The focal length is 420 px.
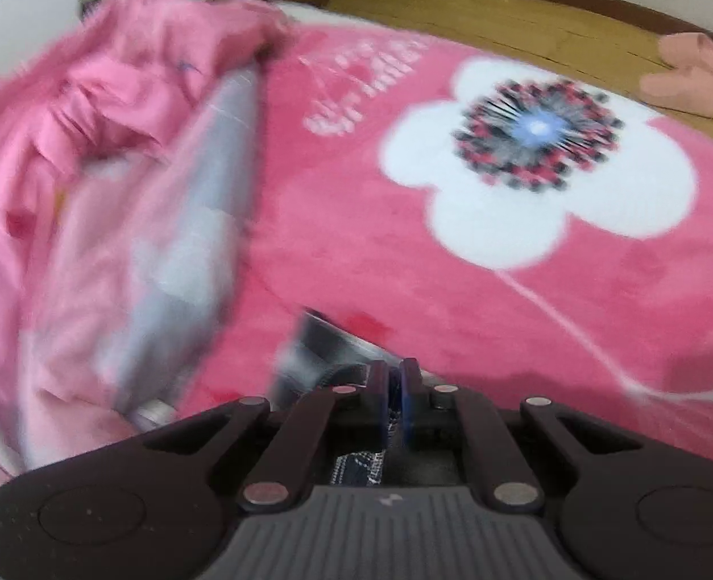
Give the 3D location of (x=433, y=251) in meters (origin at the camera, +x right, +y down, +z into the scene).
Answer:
(0.057, -0.028, 0.312)

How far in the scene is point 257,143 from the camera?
19.25 inches

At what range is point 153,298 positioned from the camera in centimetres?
39.4

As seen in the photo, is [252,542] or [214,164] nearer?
[252,542]

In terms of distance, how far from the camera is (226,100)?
50.5cm

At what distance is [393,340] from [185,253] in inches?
9.41

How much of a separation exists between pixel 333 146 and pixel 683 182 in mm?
336

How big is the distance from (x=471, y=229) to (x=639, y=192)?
0.127m

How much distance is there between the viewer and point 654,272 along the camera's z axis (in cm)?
21.1

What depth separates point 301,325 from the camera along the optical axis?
1.165 feet

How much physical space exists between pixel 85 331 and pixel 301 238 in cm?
26.9

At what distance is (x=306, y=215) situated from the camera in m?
0.411

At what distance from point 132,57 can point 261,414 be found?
633 mm

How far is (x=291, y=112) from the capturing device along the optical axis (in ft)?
1.646

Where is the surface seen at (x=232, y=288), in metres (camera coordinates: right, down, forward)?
(-0.124, -0.001, 0.411)

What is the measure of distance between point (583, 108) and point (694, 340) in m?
0.198

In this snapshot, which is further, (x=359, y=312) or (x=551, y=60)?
(x=551, y=60)

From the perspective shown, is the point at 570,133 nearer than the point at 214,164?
Yes

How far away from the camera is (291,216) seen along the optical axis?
0.424 meters

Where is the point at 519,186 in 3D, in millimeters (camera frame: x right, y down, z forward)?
(119, -75, 287)

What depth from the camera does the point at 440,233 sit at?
315 mm

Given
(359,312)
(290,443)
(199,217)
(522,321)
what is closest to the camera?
(290,443)

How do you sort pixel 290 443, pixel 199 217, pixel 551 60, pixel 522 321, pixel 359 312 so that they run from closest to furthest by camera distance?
pixel 290 443 → pixel 522 321 → pixel 359 312 → pixel 199 217 → pixel 551 60
